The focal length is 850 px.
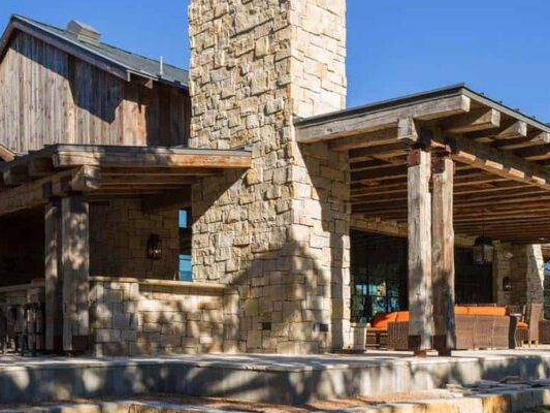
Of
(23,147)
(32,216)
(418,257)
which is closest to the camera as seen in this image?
(418,257)

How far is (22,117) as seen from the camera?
57.3ft

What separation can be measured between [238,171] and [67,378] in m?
4.63

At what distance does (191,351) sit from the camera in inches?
456

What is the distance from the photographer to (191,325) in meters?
11.7

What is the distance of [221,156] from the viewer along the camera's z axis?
1187 cm

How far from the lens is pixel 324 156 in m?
11.7

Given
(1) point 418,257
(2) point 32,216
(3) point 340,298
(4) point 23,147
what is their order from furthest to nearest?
(4) point 23,147 > (2) point 32,216 > (3) point 340,298 > (1) point 418,257

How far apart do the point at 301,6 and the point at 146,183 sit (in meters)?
3.40

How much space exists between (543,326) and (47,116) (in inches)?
399

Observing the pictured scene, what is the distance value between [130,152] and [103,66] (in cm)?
451

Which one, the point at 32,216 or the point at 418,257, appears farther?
the point at 32,216

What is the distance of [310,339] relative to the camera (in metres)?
11.2

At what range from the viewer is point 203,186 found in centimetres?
1316

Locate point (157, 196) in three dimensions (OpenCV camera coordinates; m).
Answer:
(-1.90, -0.17, 14.22)

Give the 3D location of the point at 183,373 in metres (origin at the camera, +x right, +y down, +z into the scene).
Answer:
(-0.91, 1.68, 8.87)

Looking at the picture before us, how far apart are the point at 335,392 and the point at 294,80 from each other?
5.02 metres

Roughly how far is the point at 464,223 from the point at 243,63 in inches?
292

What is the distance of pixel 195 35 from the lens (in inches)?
545

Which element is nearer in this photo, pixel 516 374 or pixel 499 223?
pixel 516 374

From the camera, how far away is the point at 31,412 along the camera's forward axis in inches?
280

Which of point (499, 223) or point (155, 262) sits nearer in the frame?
point (155, 262)

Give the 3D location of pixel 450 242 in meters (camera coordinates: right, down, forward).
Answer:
(2.10, 0.43, 10.10)
